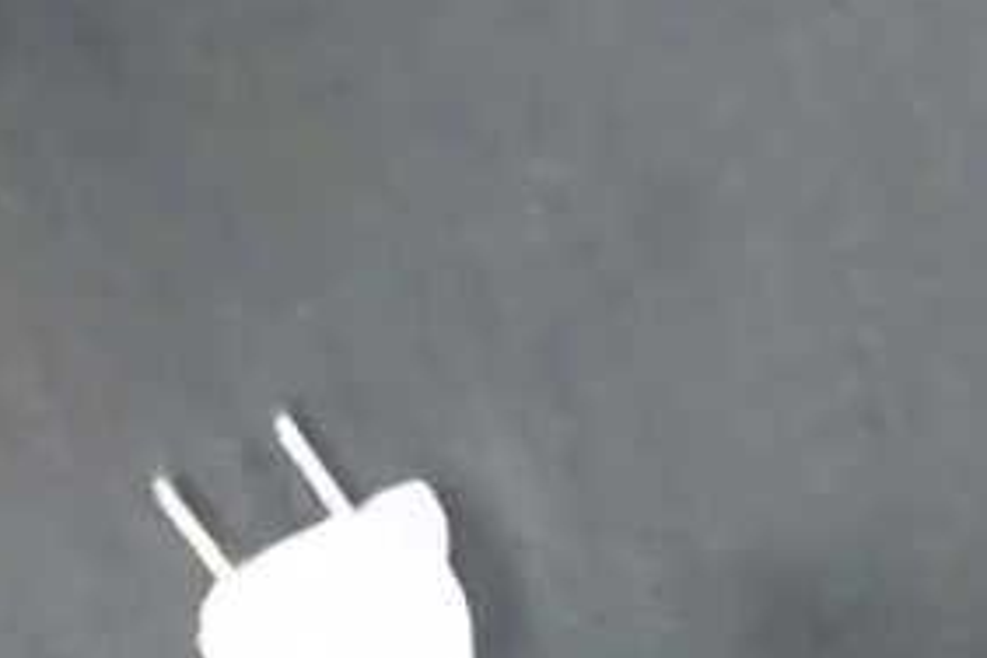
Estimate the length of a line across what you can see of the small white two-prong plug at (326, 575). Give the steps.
Real size ≈ 2.6 cm
Endpoints: (202, 612), (450, 540)
Apparent size = √((450 - 202)² + (612 - 540)²) = 258 px
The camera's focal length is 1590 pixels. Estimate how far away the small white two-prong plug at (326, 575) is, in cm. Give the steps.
Depth = focal length × real size / apparent size = 1590 × 2.6 / 258 = 16.0 cm
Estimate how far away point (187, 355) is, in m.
0.145
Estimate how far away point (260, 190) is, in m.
0.138
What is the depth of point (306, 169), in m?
0.137
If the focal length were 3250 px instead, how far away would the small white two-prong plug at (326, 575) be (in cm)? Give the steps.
Depth = focal length × real size / apparent size = 3250 × 2.6 / 258 = 32.8 cm
